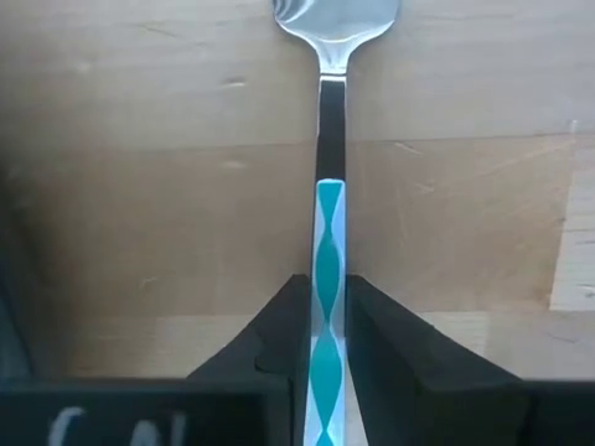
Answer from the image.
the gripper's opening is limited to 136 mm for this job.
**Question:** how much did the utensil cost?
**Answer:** i can't tell its price from a photo.

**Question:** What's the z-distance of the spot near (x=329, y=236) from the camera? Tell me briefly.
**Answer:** The spot near (x=329, y=236) sits 97 mm from the camera.

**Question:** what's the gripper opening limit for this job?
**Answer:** 136 mm

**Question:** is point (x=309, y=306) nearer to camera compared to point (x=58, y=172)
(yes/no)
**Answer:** yes

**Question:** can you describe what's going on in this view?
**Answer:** a metal utensil with a partly black handle lies on a light wooden surface, with a teal and pale patterned section toward the bottom of the handle. dark gripper fingers come in from the bottom edge on either side of it. a patch of the wood looks covered by a brownish, see-through strip.

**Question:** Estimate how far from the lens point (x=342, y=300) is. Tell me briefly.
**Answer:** Along the camera's viewing axis, point (x=342, y=300) is 99 mm out.

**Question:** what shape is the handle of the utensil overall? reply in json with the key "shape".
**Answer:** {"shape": "long and narrow"}

